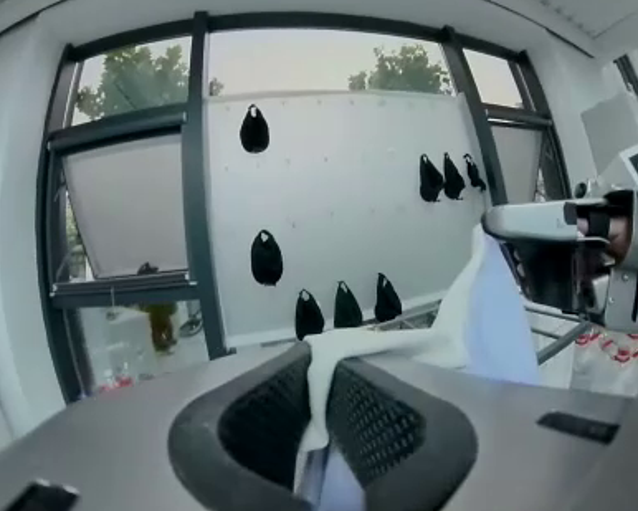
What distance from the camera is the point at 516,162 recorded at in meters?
1.457

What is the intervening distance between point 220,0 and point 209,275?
1.488 meters

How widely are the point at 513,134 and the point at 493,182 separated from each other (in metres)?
0.571

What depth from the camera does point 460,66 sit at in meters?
1.244

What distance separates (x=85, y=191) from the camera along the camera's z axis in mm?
1012

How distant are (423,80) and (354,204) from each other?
99.8cm

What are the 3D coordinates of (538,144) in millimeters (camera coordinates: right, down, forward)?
(1742, -809, 1484)

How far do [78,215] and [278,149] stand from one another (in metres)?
1.159

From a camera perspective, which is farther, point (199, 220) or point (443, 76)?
point (443, 76)

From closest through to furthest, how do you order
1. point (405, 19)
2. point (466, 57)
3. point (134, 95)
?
1. point (134, 95)
2. point (405, 19)
3. point (466, 57)

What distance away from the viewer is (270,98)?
1.124 metres

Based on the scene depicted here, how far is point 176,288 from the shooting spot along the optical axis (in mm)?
1020

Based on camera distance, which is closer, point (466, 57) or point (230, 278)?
point (230, 278)

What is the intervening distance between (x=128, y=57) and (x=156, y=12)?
1.060 ft

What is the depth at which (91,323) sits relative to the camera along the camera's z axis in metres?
1.119

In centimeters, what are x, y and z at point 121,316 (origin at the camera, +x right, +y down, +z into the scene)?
(-106.8, 36.6, 115.2)

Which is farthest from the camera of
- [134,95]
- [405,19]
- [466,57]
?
[466,57]

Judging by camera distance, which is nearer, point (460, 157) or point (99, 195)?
point (99, 195)

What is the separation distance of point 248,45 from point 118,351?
6.261ft

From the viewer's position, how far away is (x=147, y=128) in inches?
37.61

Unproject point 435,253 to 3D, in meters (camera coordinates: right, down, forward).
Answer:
(0.644, 0.002, 1.322)

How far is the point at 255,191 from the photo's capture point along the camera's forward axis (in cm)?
113.9

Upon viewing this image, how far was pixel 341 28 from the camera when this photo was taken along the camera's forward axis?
1.175 m
